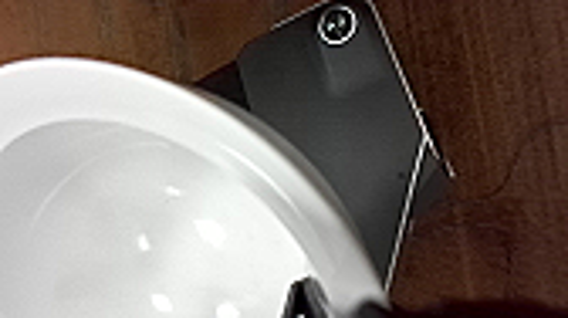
Comparing how far pixel (69, 126) and pixel (319, 82) are from the camera, the nearer is pixel (69, 126).
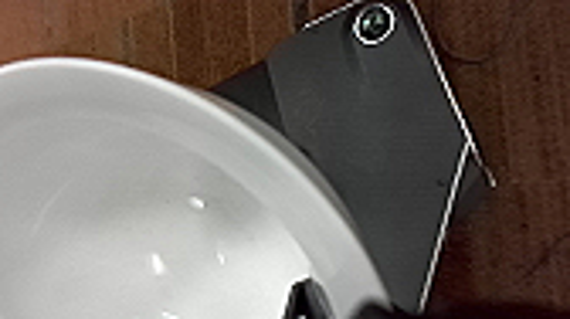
Comparing how far pixel (235, 45) and pixel (134, 22) are from the camera, the nearer is pixel (235, 45).
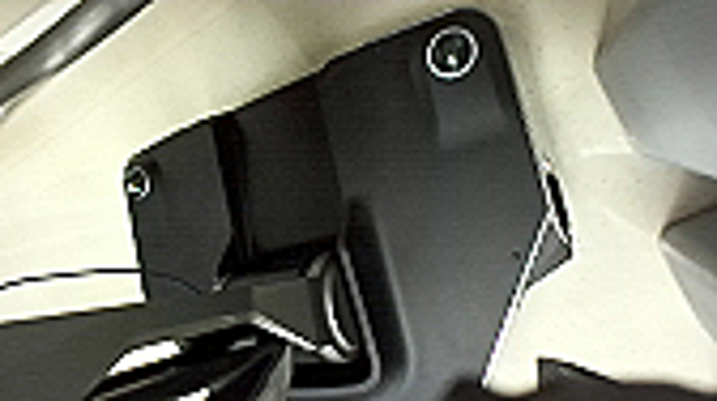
Comparing how far pixel (492, 168) and pixel (228, 151) are from the camera, the nearer is pixel (492, 168).
